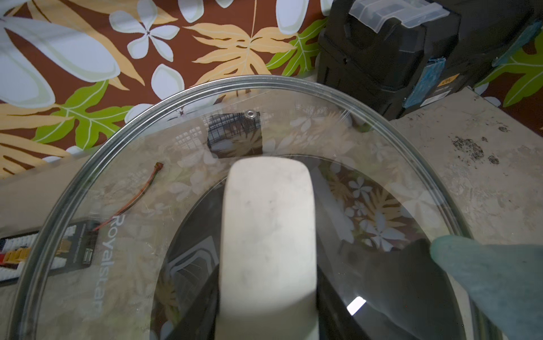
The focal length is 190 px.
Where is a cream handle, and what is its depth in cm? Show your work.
Pixel: (267, 235)
Endpoints: (220, 248), (316, 248)
Size in pixels = 316 - 220 = 96 px
True size ≈ 3.8 cm
Depth = focal length × true size / size in pixels = 190 × 3.8 / 96 = 7.5 cm
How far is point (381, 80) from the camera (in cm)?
31.0
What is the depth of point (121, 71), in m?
0.35
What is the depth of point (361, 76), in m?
0.33
